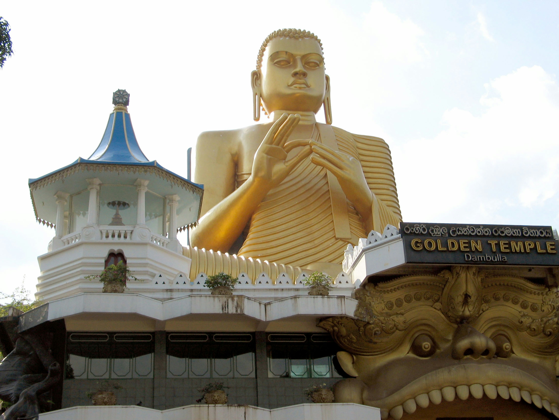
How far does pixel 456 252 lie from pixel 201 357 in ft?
15.9

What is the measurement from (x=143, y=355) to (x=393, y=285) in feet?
15.0

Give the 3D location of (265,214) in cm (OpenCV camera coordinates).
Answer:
(-36, 11, 1920)

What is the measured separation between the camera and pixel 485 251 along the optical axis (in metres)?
13.7

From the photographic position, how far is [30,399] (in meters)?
12.2

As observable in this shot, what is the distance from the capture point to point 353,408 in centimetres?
1242

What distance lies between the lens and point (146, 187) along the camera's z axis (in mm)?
15148

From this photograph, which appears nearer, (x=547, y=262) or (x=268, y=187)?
(x=547, y=262)

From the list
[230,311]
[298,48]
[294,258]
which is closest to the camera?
[230,311]

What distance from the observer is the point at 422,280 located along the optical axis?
13969 millimetres

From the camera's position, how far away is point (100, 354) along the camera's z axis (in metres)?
13.2

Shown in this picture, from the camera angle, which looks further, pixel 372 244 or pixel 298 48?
pixel 298 48

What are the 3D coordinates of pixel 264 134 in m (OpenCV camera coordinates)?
(-0.41, -2.04, 20.89)

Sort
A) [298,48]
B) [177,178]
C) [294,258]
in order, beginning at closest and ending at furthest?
1. [177,178]
2. [294,258]
3. [298,48]

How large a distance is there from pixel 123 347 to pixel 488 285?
6640mm

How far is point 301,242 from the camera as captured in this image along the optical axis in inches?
735

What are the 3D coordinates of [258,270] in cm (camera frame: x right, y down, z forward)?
(-45, 129, 1652)

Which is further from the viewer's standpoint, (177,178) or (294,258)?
(294,258)

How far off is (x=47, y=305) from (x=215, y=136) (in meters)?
9.47

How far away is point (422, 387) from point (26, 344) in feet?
22.5

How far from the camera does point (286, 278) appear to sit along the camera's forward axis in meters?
14.3

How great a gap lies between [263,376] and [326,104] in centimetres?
1118

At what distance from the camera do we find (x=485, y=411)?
14.4m
